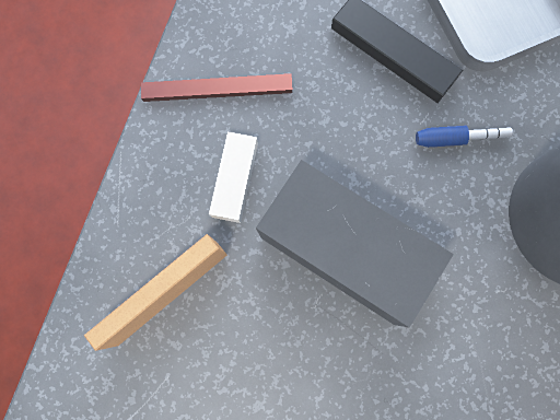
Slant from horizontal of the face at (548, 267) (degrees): 89
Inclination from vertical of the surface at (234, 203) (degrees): 89
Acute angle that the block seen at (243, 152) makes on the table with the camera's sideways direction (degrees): 79
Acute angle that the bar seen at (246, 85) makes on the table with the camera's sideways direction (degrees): 3
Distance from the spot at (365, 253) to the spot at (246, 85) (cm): 14
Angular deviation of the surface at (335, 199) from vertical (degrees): 90
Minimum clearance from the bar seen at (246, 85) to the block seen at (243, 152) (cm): 3
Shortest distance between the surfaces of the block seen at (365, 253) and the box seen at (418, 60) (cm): 9
